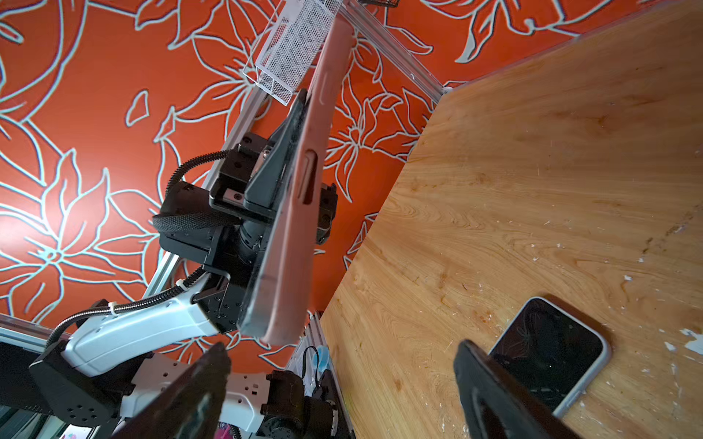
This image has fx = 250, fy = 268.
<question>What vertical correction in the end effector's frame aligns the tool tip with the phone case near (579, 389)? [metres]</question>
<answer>In the gripper's own frame, the vertical correction needed to align with the phone case near (579, 389) is 0.140 m down.</answer>
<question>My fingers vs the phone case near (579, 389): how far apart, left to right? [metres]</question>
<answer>For the phone case near (579, 389): 0.209 m to the right.</answer>
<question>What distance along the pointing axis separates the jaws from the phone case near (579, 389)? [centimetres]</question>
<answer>Still 6.4 cm.</answer>
